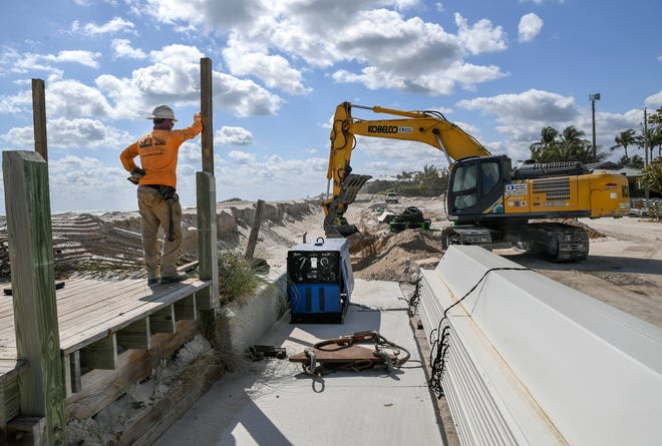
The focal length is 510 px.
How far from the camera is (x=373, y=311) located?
8.75 m

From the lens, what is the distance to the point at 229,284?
6.34 metres

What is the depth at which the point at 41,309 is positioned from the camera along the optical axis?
289cm

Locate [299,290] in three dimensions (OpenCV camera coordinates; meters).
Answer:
(-0.49, 1.04, 7.80)

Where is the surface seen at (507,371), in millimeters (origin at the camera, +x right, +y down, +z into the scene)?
(1154, 973, 3311)

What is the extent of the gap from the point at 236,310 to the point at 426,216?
28890 mm

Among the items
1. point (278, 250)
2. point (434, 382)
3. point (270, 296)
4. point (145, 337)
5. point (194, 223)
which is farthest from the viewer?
point (278, 250)

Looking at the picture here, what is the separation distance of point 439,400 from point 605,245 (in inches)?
588

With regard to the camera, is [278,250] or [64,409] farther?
[278,250]

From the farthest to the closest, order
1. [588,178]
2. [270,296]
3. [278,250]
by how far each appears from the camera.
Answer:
[278,250] > [588,178] > [270,296]

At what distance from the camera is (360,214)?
38.6m

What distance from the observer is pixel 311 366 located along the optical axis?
5.67 meters

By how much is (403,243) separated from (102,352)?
11456 mm

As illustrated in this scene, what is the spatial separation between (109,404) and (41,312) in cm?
140

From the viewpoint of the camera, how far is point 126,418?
3.96 metres

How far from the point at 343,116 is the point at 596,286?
8203mm

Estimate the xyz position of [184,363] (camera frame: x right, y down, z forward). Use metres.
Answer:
(-1.48, 1.41, 5.09)

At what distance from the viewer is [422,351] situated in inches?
255

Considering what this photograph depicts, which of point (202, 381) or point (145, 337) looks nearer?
point (145, 337)

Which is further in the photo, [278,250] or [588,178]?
[278,250]

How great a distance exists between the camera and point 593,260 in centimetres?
1366

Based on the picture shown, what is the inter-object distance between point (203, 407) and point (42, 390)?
7.25 feet

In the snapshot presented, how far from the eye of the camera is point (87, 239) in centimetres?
662
